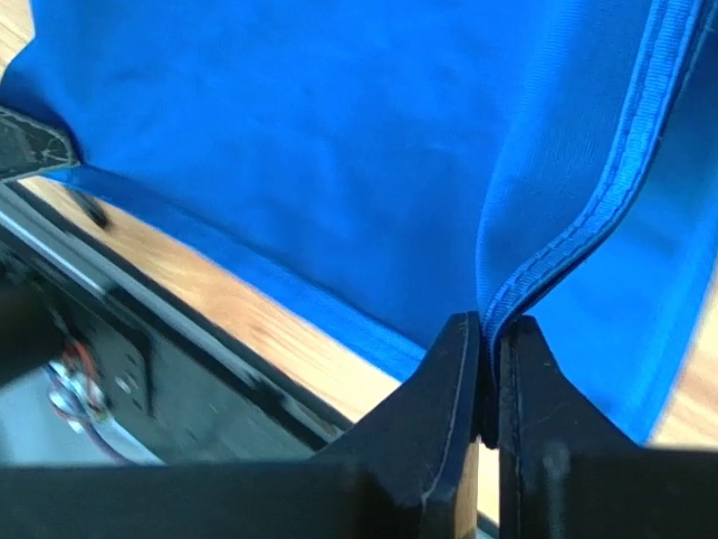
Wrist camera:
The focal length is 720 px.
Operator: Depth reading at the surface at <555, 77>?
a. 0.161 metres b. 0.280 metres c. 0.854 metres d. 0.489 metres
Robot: a
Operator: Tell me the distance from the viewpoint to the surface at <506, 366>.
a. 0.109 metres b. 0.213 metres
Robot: a
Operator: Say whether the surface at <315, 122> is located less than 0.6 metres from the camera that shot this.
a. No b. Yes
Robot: b
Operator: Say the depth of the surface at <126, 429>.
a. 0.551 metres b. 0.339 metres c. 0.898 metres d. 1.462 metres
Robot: a
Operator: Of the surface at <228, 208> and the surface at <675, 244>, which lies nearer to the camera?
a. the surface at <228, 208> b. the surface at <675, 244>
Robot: b
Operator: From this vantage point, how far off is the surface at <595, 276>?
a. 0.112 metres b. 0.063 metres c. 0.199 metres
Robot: c
